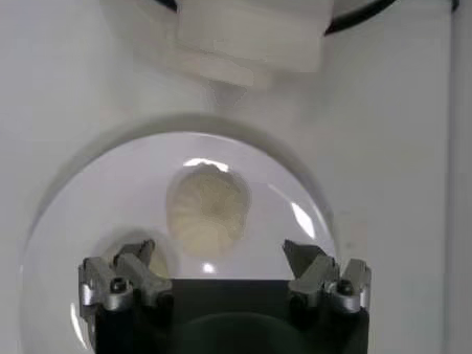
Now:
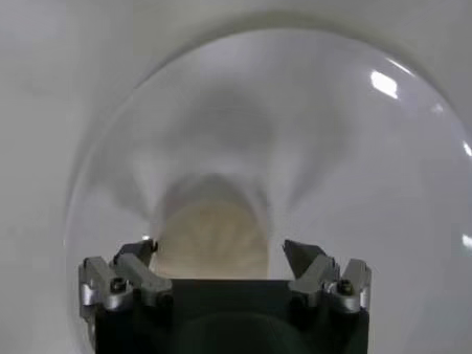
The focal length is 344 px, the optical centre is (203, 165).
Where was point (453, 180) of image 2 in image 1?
[323, 245]
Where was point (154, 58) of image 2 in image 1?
[99, 142]
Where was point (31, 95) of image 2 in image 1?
[2, 167]
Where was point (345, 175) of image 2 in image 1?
[241, 238]
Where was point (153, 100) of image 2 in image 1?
[94, 175]
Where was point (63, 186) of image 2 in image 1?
[20, 238]
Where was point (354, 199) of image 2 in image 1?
[247, 257]
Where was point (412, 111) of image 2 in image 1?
[289, 193]
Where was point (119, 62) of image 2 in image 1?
[72, 144]
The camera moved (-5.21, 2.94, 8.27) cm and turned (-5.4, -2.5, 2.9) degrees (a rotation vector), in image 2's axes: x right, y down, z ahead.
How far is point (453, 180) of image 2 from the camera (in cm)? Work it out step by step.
Same point in image 1: (323, 245)
Lens distortion: small
With the camera's turn undone = (323, 245) rotated by (5.4, 2.5, -2.9) degrees = (341, 206)
Disparity in x = 341 − 453 = -112 px
Pixels from centre = 341 − 203 = 138 px
Depth = (focal length × move right − pixels from centre × move ahead) ÷ disparity = (344 × (-5.21) − 138 × 8.27) ÷ (-112) = (-1792.24 − 1141.26) ÷ (-112) = -2933.5 ÷ (-112) = 26.2 cm
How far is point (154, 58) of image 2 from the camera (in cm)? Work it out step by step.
Same point in image 1: (99, 142)
Lens distortion: small
With the camera's turn undone = (99, 142) rotated by (5.4, 2.5, -2.9) degrees = (112, 115)
Disparity in y = 115 − 58 = 57 px
Pixels from centre = 115 − 165 = -50 px
Depth = (focal length × move down − pixels from centre × move ahead) ÷ disparity = (344 × 2.94 − (-50) × 8.27) ÷ 57 = (1011.36 − (-413.5)) ÷ 57 = 1424.86 ÷ 57 = 25.0 cm
